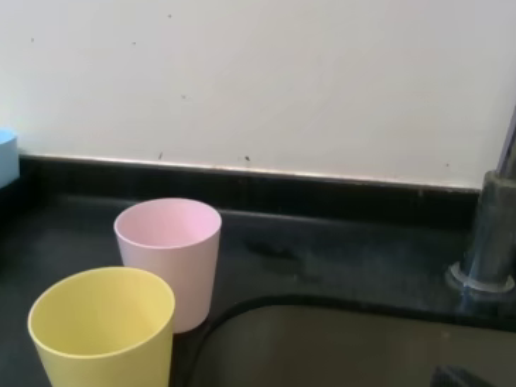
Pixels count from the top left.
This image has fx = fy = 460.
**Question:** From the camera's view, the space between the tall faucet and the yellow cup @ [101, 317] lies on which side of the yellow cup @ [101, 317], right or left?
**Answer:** right

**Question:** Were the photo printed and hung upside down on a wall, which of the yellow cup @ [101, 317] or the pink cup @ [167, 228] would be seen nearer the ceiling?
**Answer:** the yellow cup

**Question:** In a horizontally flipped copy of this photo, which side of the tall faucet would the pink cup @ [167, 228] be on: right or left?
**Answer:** right

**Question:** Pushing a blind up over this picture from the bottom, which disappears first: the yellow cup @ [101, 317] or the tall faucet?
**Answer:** the yellow cup

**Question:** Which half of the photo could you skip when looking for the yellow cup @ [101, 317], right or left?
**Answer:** right

